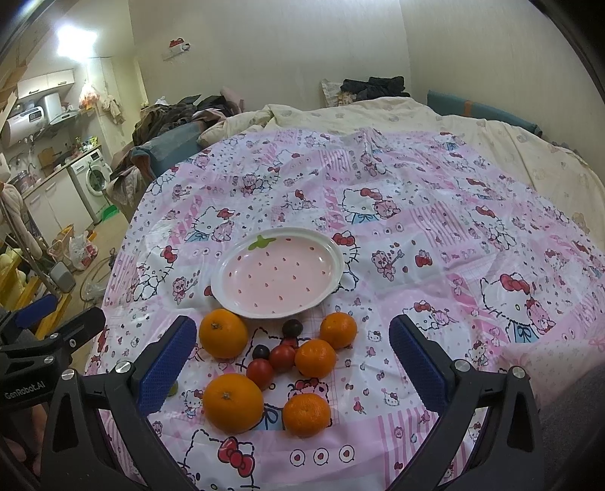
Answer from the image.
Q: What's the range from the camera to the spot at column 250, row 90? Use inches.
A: 52.1 in
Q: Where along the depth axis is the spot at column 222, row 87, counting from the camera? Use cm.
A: 127.4 cm
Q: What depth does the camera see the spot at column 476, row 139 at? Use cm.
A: 62.4 cm
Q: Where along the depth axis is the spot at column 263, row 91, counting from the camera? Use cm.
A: 134.3 cm
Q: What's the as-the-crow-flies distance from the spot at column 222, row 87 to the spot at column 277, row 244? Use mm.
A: 1496 mm
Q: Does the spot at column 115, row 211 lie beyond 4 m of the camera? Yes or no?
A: no
